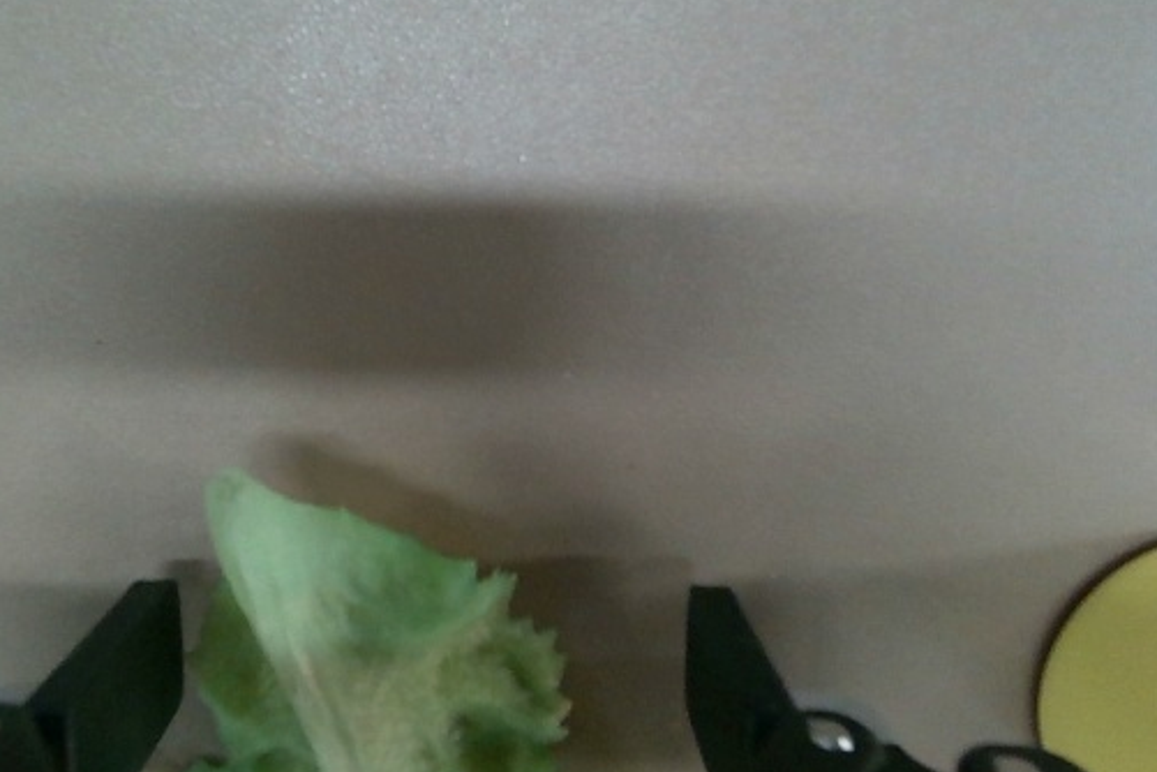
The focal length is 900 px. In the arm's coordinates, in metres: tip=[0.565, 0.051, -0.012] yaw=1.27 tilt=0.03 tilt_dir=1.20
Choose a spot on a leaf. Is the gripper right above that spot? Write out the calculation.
Leaf: pixel (370, 701)
Going straight down, the gripper lands at: (443, 611)
Offset right in the image ≈ -0.009 m
Offset up in the image ≈ 0.002 m
Image right, in the arm's axes = (cos(yaw), sin(yaw)) = (cos(1.27), sin(1.27)) = (0.296, 0.955)
Image up, in the arm's axes = (-sin(yaw), cos(yaw)) = (-0.955, 0.296)
Move = offset right * image right + offset up * image up = -0.009 * (0.296, 0.955) + 0.002 * (-0.955, 0.296) = (-0.005, -0.008) m
New position = tip + move = (0.565, 0.051) + (-0.005, -0.008) = (0.560, 0.043) m
Distance to move = sqrt((-0.005)^2 + (-0.008)^2) = 0.009 m
Lined up (within 0.02 m)? 0.009 < 0.02, so yes
